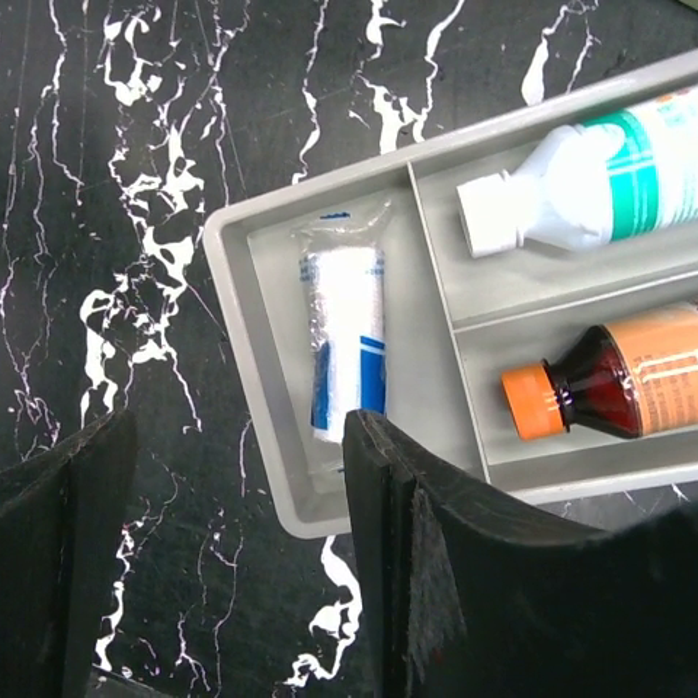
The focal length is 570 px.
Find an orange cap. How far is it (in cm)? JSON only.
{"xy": [534, 402], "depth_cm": 21.0}
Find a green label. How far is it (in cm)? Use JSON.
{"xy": [636, 189], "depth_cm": 18.4}
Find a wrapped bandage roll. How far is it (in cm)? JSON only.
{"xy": [342, 341], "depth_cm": 23.1}
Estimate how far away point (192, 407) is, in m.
0.288
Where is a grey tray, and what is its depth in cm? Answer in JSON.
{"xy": [269, 422], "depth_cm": 24.2}
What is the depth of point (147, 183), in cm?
27.9
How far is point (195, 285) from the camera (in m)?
0.279
